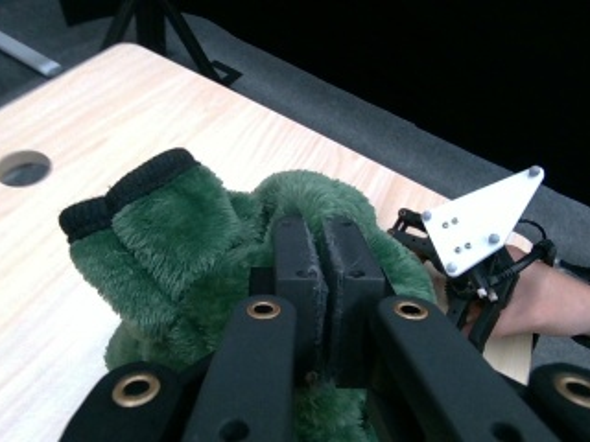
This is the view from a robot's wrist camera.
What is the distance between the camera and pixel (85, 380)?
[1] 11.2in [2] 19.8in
1
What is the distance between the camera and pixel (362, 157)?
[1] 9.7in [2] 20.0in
2
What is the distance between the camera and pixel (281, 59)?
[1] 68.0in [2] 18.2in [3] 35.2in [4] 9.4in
1
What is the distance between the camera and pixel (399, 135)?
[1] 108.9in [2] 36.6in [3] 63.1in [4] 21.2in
3
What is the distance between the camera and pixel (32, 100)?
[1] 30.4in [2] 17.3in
2
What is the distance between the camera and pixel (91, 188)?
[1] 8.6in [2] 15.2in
2
